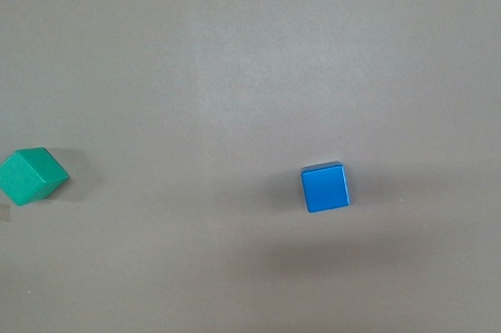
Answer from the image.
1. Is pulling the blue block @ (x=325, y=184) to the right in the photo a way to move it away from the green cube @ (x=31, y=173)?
yes
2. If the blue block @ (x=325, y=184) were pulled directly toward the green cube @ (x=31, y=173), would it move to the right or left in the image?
left
